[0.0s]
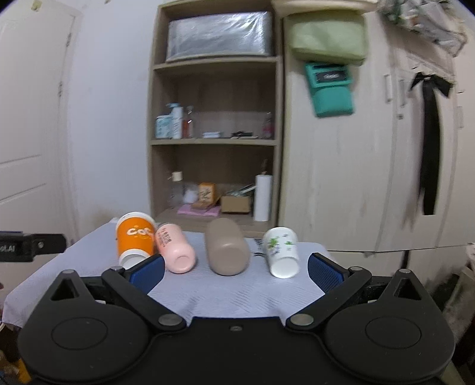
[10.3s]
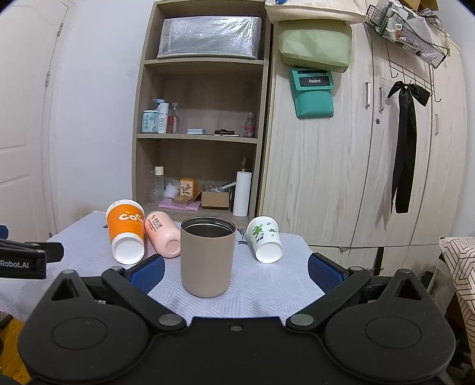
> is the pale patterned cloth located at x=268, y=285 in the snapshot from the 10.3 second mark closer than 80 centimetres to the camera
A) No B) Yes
B)
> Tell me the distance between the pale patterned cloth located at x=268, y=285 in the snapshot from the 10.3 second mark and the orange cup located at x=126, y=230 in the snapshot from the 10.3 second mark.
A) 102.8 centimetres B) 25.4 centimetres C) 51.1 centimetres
B)
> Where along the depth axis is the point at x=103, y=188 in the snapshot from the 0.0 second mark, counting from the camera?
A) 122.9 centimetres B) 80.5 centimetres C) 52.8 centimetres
A)
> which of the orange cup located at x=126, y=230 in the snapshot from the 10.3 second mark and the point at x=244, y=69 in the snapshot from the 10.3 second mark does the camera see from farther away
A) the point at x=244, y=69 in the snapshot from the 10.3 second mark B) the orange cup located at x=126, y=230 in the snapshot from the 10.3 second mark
A)
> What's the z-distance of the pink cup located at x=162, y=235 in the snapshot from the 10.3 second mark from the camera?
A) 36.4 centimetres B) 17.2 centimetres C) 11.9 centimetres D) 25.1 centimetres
A)
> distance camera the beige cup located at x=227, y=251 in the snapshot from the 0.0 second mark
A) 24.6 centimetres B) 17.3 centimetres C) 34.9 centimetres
C)
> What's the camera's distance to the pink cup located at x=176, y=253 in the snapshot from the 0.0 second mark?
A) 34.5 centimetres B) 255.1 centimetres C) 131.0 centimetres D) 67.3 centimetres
A)
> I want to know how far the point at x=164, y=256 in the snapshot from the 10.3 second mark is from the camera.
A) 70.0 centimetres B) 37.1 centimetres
B)
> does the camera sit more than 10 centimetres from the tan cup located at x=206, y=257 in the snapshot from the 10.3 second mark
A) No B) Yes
B)
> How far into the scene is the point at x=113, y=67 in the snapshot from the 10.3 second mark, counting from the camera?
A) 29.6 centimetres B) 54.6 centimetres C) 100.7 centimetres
C)
